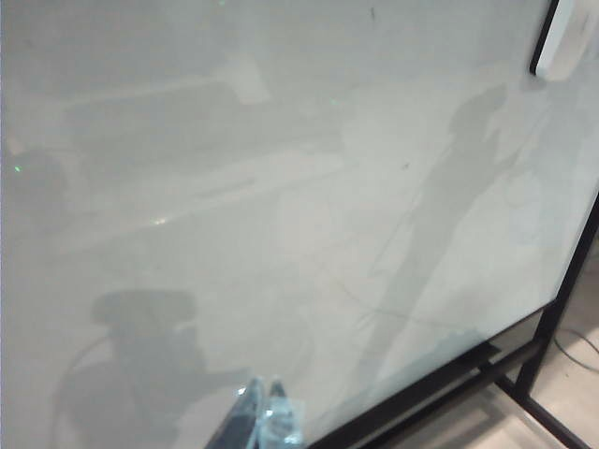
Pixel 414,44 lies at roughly 43 cm from the camera.
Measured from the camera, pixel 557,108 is 63 cm away.
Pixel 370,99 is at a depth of 43 cm.
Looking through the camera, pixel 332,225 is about 49 cm away.
